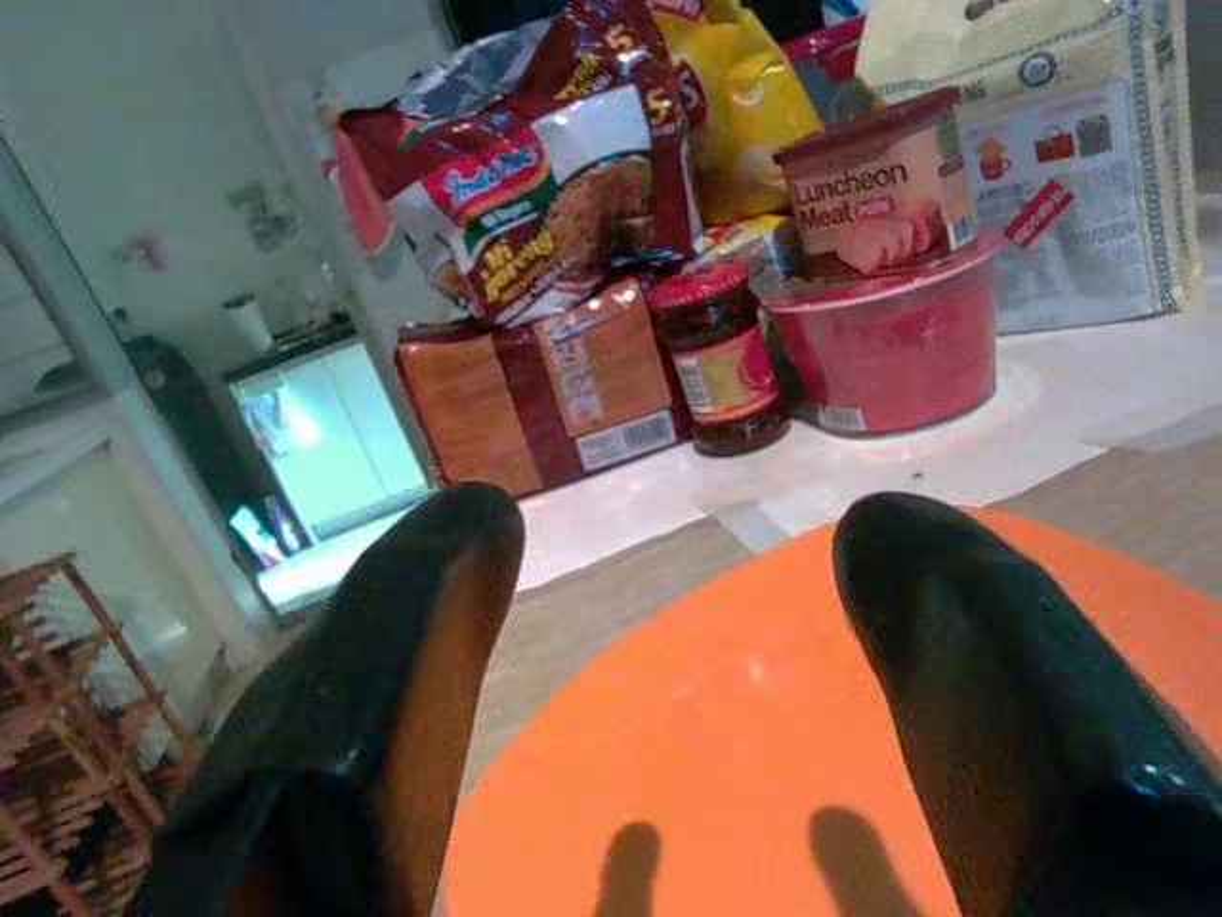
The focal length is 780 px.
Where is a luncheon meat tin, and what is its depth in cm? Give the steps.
Position in the image: (877, 190)
Edge pixels: (792, 212), (964, 167)
Size in pixels = √((964 − 792)² + (212 − 167)²) = 178 px
Real size ≈ 9.2 cm
Depth = focal length × real size / size in pixels = 780 × 9.2 / 178 = 40.3 cm
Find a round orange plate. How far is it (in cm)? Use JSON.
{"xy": [764, 765], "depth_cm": 23.3}
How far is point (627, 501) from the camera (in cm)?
47.2
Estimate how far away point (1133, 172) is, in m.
0.42
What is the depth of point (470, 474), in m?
0.52
